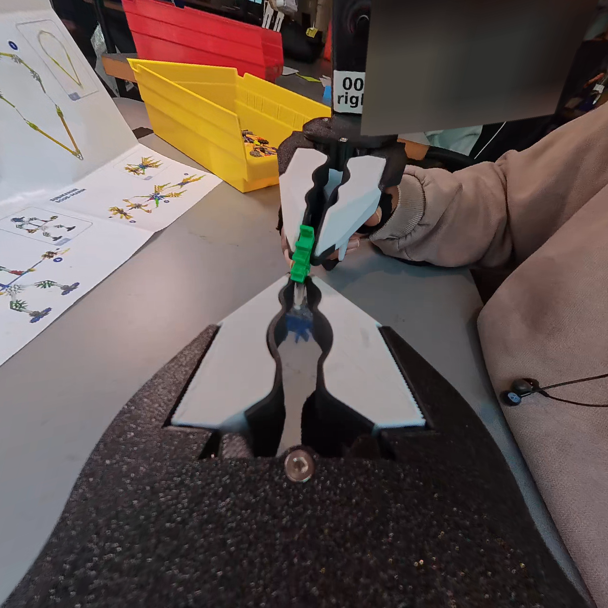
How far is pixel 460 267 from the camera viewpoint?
1.171ft

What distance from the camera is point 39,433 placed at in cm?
15.2

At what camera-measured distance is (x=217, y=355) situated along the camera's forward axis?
0.272ft

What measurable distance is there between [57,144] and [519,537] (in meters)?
0.489

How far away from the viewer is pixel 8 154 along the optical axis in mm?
275

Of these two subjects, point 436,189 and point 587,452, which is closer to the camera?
point 587,452

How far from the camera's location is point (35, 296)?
0.695ft

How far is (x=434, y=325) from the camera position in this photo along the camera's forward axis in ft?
0.900

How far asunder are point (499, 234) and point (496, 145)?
87.3cm

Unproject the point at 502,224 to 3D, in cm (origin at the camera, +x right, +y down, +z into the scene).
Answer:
(23.4, -9.4, 30.1)

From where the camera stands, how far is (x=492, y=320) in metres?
0.255

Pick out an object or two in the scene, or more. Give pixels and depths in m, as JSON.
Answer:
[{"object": "table", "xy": [164, 296], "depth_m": 0.236}]

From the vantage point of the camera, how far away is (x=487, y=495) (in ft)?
0.168

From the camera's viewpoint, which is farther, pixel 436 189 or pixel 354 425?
pixel 436 189

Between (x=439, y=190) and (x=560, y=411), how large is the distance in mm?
233

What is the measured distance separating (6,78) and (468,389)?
21.78 inches

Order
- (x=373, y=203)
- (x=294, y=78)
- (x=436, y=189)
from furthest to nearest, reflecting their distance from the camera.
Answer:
1. (x=294, y=78)
2. (x=436, y=189)
3. (x=373, y=203)

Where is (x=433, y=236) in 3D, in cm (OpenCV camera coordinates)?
(16.0, -8.3, 31.4)
